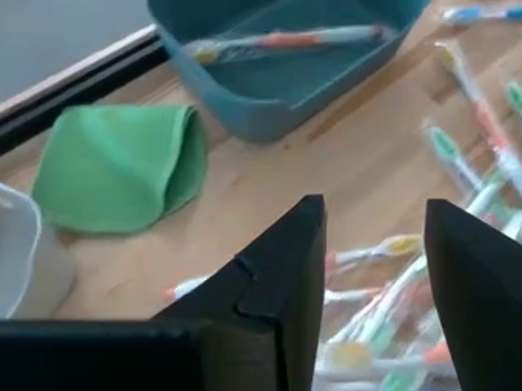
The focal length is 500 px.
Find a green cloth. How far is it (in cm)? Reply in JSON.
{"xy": [123, 165], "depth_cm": 35.5}
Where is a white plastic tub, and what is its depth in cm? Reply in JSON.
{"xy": [6, 277], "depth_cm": 31.7}
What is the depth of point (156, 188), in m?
0.347
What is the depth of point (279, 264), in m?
0.073
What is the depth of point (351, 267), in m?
0.348
